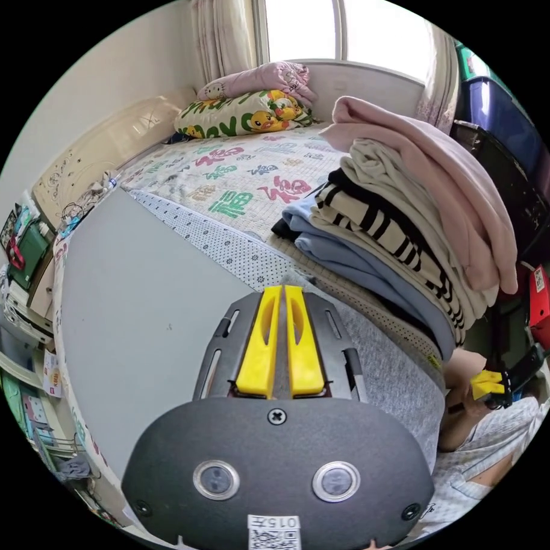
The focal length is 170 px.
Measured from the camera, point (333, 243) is 0.409m away.
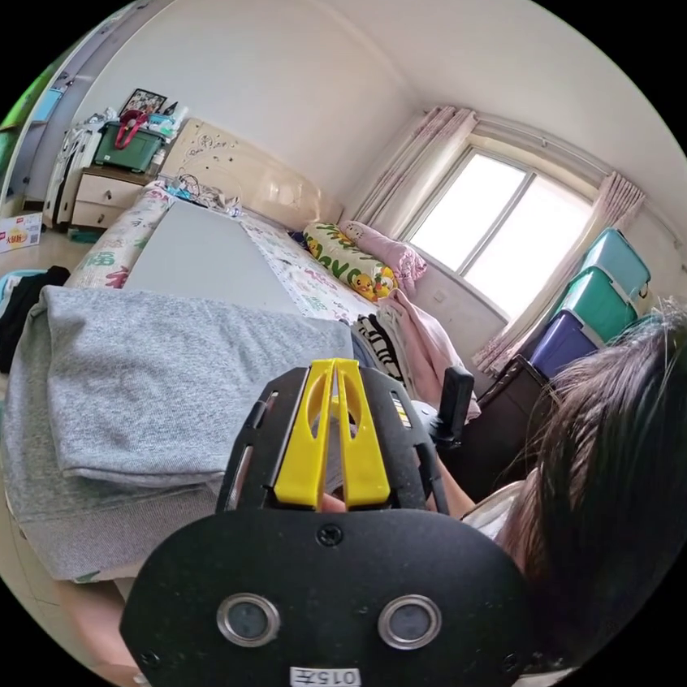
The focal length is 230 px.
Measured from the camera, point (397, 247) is 2.732m away.
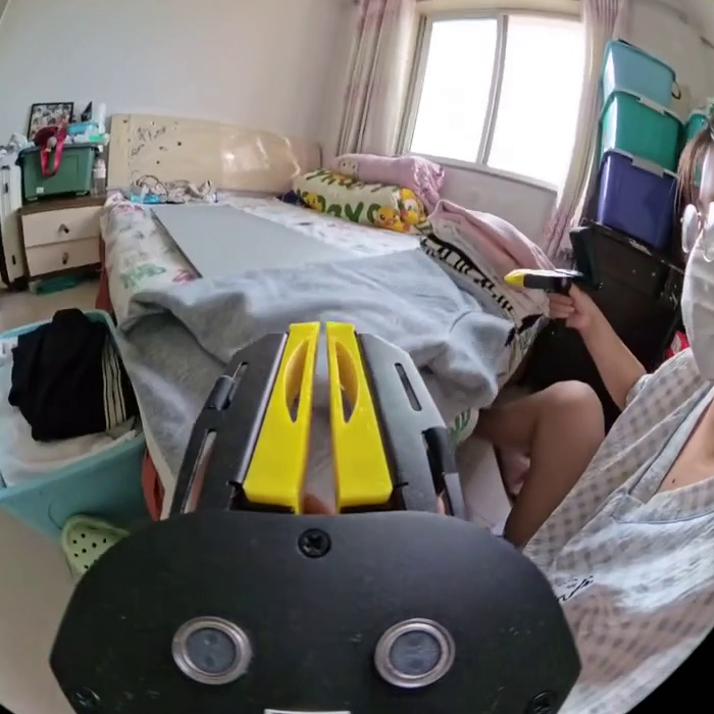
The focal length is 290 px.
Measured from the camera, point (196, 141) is 2.656m away.
